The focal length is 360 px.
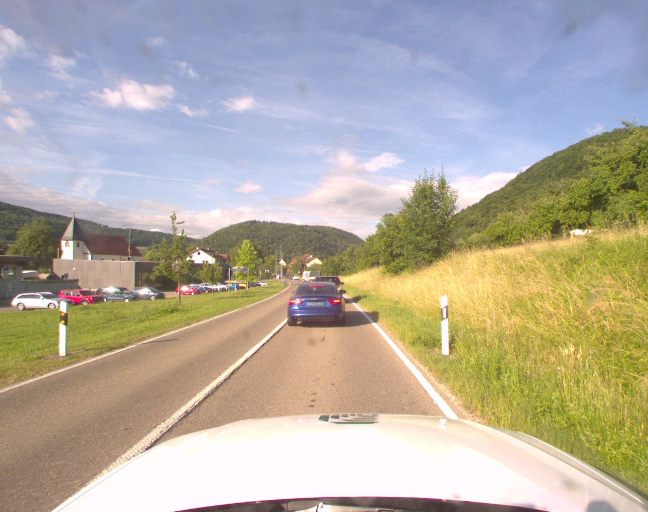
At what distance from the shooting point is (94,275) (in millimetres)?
63407

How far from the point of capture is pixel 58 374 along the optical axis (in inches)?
236

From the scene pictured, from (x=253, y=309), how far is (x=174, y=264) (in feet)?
49.0

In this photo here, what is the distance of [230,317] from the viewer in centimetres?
1442

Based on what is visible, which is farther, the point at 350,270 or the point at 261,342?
the point at 350,270

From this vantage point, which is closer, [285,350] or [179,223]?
[285,350]

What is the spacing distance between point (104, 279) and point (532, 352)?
6970 centimetres

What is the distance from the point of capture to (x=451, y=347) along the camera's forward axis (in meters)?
7.03

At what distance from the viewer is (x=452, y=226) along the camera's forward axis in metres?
26.6

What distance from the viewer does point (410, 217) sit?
89.0 ft

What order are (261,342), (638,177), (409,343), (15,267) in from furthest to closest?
(15,267) > (638,177) > (261,342) > (409,343)

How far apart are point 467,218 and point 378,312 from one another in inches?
652

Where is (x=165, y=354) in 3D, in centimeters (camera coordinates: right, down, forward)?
(-317, 198, 744)

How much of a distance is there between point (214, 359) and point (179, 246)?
2407 centimetres

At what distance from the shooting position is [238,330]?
10736mm

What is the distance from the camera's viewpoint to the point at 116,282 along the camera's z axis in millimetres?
62767

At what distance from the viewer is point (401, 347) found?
7.70 meters

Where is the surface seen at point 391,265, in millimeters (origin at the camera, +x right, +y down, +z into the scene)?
(6738, 941, 35542)

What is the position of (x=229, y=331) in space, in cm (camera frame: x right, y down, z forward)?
(-269, 215, 1049)

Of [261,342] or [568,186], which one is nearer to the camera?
[261,342]

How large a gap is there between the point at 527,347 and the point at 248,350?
5.39 metres

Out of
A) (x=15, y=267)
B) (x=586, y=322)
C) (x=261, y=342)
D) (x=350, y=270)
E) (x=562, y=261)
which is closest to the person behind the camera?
(x=586, y=322)

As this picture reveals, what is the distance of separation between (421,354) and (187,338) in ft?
19.5
